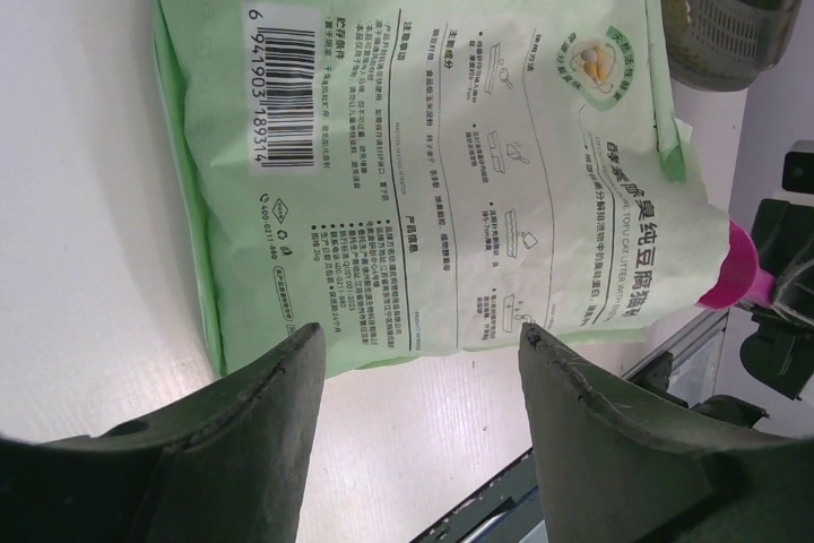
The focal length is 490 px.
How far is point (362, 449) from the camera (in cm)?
37.9
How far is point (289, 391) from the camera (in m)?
0.108
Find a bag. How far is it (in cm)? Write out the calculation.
Location: (439, 169)
Endpoints: (183, 187), (703, 187)
Apparent size = 703 - 183 = 520 px
True size ≈ 28.5 cm
Depth = focal length * true size / apparent size = 490 * 28.5 / 520 = 26.9 cm
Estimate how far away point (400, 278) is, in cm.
24.7
